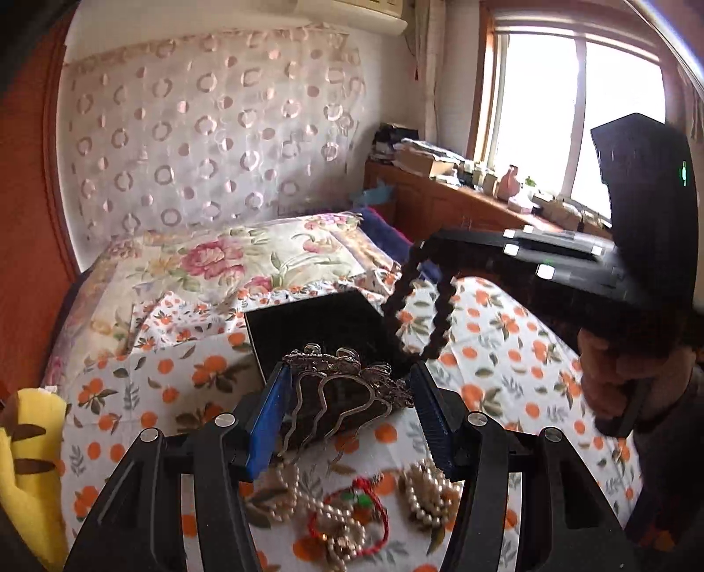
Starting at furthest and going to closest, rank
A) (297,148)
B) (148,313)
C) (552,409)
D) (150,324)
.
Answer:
1. (297,148)
2. (148,313)
3. (150,324)
4. (552,409)

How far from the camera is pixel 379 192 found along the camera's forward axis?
1.851 metres

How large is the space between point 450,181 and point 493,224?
1.553 ft

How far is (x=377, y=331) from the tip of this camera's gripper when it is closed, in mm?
142

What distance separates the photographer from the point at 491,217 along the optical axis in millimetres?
1277

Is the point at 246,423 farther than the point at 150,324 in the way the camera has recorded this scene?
No

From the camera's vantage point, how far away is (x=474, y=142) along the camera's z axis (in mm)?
1603

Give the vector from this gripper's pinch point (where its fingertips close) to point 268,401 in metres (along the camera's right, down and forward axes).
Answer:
(-0.030, 0.002, -0.041)

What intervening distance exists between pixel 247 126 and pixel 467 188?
1.565 m

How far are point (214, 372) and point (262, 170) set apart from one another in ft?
6.274

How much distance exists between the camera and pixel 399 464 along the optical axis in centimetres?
19.9

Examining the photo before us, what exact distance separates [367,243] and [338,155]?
3.832 ft

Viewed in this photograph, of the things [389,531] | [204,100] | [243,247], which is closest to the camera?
[389,531]

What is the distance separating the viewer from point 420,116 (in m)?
1.786

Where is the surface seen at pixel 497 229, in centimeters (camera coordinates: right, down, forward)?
(77.9, -37.1, 126.4)

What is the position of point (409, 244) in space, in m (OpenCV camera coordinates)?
(0.265, -0.253, 1.211)

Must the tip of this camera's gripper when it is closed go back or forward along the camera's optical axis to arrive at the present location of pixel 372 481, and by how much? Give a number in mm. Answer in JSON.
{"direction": "forward", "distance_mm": 54}

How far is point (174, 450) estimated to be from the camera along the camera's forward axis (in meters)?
0.059

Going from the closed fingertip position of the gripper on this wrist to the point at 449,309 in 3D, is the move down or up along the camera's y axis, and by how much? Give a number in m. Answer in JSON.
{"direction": "up", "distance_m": 0.029}

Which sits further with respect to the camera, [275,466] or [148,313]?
[148,313]

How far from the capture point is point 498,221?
4.088 feet

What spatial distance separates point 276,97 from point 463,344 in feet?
6.576

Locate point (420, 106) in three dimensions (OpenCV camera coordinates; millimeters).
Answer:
(560, -1568, 1739)

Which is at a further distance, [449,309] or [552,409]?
[552,409]

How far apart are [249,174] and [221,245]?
98.7cm

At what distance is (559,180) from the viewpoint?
1.232 metres

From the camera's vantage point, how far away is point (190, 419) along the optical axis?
0.674 feet
